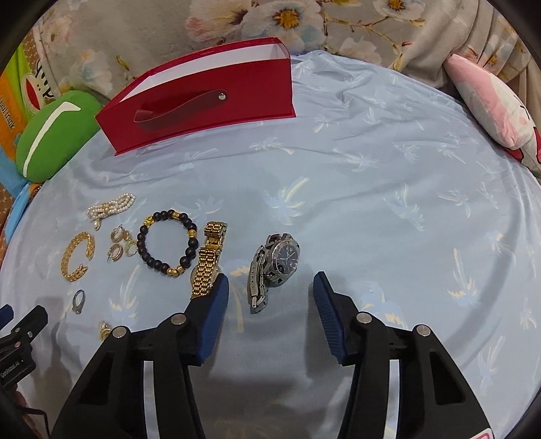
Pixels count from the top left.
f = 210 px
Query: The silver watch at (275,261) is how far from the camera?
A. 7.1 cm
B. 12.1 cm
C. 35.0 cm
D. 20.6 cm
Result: B.
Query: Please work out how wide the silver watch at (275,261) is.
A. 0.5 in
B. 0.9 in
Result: B.
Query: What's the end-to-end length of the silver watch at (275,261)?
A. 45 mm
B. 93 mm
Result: A.
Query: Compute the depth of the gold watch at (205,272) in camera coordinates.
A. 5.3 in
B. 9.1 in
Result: A.
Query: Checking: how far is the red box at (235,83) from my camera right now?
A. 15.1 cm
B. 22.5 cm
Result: B.
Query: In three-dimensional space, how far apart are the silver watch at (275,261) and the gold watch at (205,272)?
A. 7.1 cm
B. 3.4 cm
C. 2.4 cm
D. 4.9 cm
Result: D.
